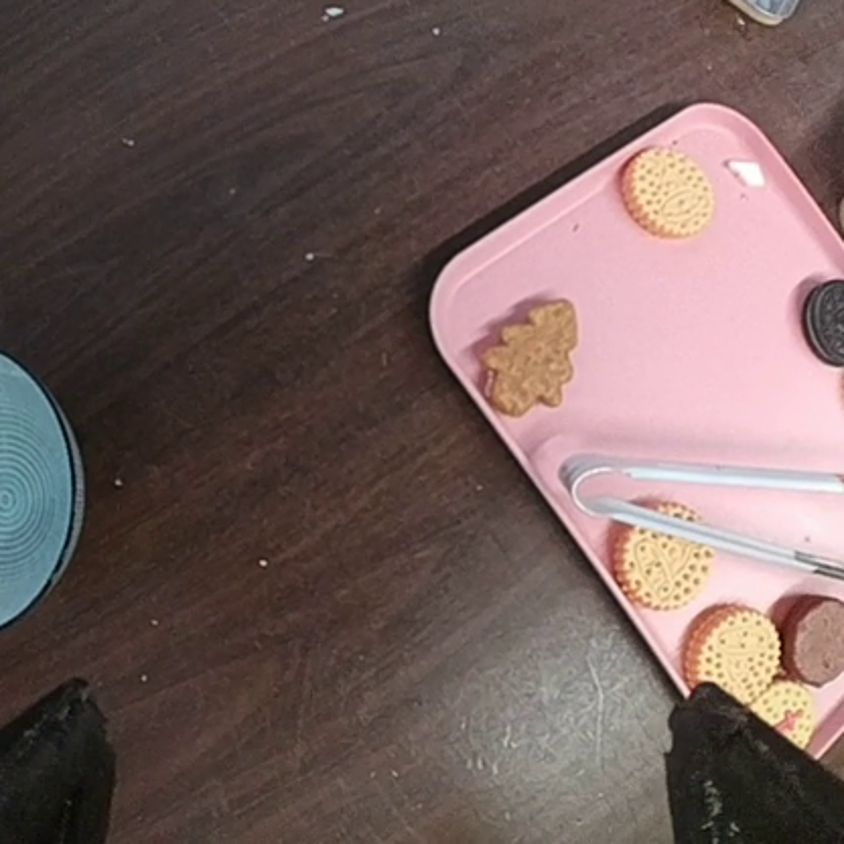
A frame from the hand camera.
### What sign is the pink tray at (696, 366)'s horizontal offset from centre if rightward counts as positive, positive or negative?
Positive

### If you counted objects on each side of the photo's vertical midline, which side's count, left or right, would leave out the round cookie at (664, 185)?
Left

